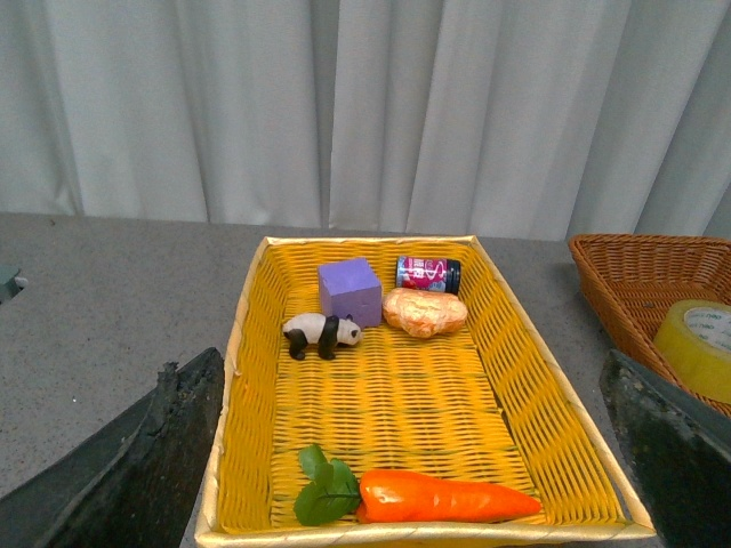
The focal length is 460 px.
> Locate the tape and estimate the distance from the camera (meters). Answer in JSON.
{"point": [696, 348], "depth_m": 0.448}
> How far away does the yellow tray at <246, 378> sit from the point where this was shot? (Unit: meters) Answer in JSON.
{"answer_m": 0.391}
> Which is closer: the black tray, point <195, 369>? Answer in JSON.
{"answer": null}
